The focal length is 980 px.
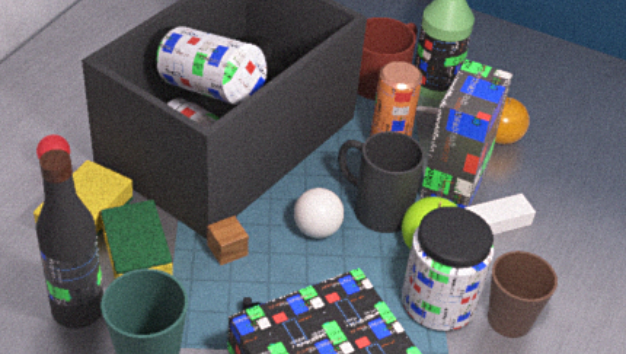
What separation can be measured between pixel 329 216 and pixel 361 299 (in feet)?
0.449

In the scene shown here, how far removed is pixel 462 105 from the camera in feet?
3.737

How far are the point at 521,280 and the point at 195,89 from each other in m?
0.439

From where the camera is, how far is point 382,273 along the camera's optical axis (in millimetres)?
1163

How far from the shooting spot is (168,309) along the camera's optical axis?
40.42 inches

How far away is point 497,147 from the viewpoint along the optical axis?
1333 millimetres

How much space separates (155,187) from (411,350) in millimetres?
381

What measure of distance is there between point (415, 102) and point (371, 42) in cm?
21.5

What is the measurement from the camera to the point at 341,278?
3.511 feet

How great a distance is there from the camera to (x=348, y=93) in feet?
4.276

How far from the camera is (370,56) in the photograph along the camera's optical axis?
1335 mm

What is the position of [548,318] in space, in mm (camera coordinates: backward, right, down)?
(-1135, 267, 161)

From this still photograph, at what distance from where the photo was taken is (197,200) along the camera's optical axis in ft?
3.754

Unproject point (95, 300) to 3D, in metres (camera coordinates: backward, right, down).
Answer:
(-1.061, -0.238, 0.135)

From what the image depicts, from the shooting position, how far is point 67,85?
136.3 cm

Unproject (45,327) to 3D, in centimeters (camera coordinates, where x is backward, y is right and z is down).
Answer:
(-107.2, -29.6, 16.6)
